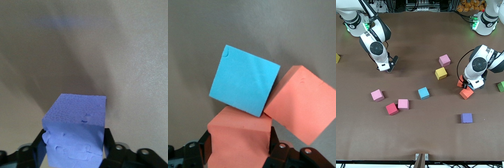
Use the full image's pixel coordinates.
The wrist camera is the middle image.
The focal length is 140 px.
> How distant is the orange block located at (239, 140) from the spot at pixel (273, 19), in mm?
162 millimeters
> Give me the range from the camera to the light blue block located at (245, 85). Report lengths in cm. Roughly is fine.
The depth is 14 centimeters.
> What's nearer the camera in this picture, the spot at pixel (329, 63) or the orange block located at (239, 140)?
The orange block located at (239, 140), I think.
